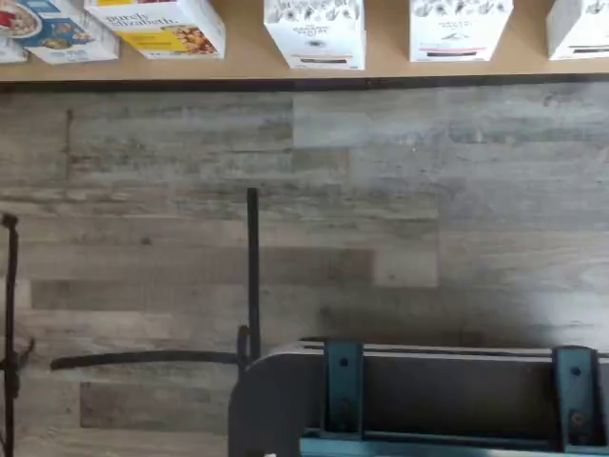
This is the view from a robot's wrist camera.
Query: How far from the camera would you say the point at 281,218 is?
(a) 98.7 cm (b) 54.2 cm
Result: a
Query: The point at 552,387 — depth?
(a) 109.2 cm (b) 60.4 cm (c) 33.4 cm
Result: b
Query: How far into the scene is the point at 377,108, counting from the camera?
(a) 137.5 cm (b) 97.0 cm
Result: b
